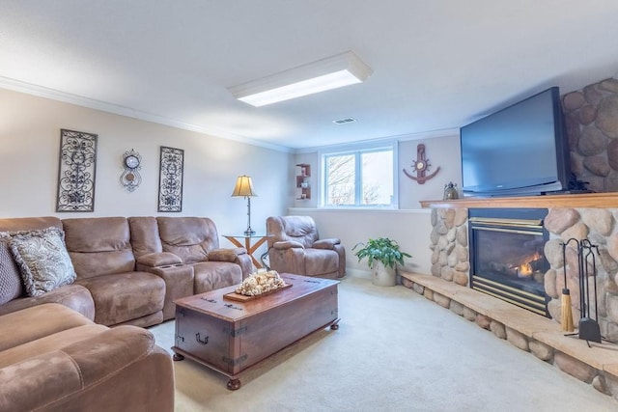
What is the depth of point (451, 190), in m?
3.99
